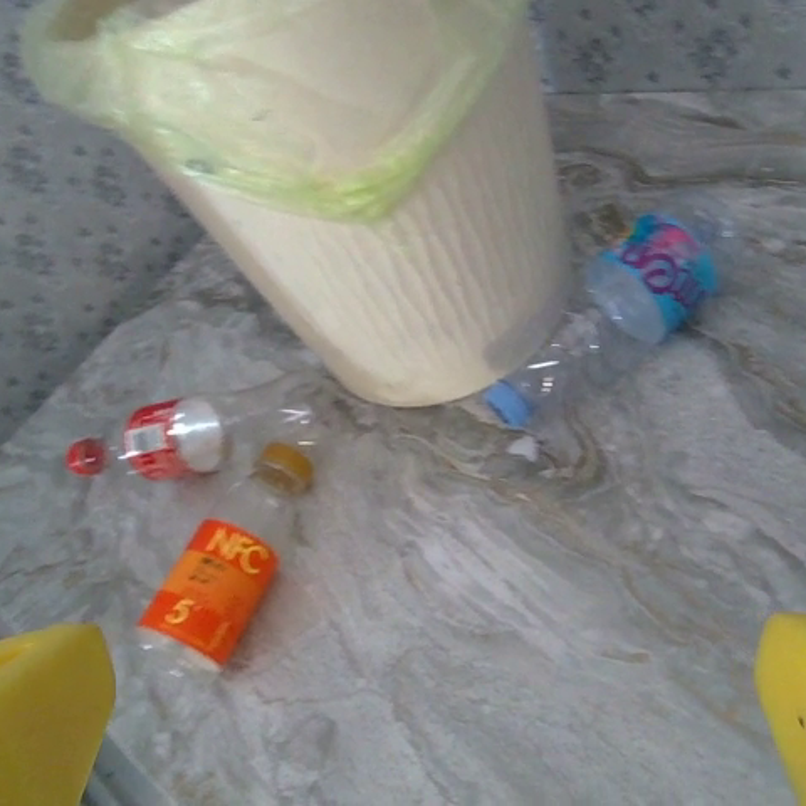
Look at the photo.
**Suppose wrapping paper unrolled sideways across the frame reached the blue-capped bottle near column 647, row 284 first and the orange juice bottle near column 198, row 613 second. Which edge, left or right, did it start at?
1) left
2) right**
2)

**After img = np.fliplr(img), which side of the blue-capped bottle near column 647, row 284 is the orange juice bottle near column 198, row 613 on, left or right?
1) right
2) left**
1)

